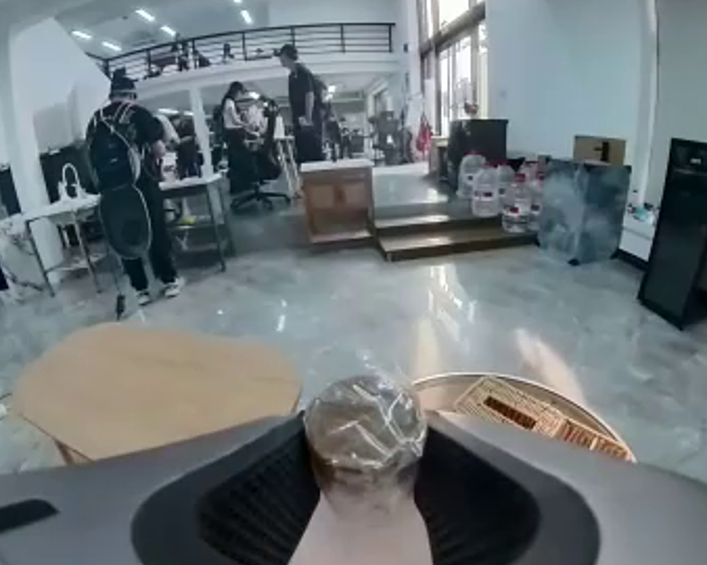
Question: quick check: the point at 377,227 or the point at 597,277 closer to cam?
Answer: the point at 597,277

Question: quick check: the point at 78,212 or the point at 509,34 closer to cam?
Answer: the point at 78,212

Question: quick check: the point at 260,229 or the point at 551,264 closer to cam?
Answer: the point at 551,264

Question: Estimate the camera's range to the point at 185,254.
Answer: ~2.81 meters

Question: Checking: how far is the point at 78,212 from the point at 551,264?
Answer: ~4.18 meters

Question: How far is the point at 597,277 to the point at 377,227?
Answer: ~1.96 meters

